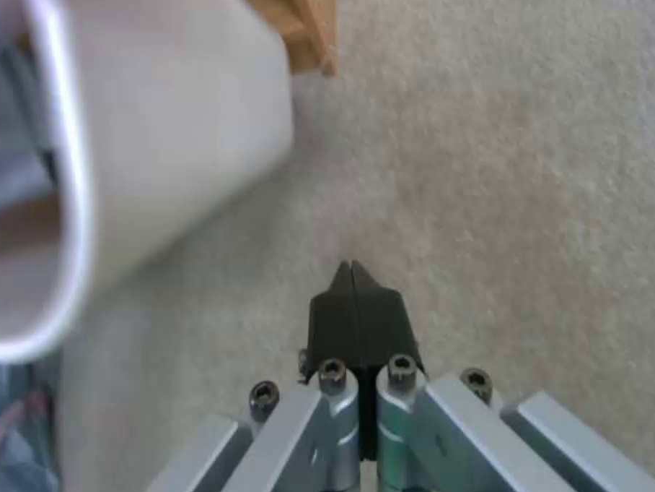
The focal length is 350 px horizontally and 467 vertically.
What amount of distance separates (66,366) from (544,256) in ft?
2.09

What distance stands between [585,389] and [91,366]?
23.91 inches

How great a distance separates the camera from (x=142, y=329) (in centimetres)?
49.0

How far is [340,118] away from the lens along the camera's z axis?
44.3cm

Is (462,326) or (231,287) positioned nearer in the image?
(462,326)

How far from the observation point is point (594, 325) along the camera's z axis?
12.56 inches

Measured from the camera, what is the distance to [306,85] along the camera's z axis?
0.47m

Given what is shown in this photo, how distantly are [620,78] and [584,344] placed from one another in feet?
0.67

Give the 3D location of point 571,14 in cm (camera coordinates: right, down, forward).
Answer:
(26.5, -18.8, 38.1)

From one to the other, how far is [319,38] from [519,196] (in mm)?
261

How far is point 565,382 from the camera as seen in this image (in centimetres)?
32.1

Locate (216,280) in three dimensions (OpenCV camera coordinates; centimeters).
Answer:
(-14.9, 3.5, 46.8)

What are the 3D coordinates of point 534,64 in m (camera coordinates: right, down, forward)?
(0.223, -0.146, 0.379)

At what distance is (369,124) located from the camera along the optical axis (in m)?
0.43

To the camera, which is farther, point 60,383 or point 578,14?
point 60,383

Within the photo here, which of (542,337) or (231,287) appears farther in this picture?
(231,287)

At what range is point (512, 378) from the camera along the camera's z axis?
1.104 feet

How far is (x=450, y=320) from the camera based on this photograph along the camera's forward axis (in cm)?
36.4

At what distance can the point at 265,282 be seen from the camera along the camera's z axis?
0.45m

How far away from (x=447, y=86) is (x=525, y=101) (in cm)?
8.2

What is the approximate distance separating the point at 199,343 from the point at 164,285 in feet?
0.28
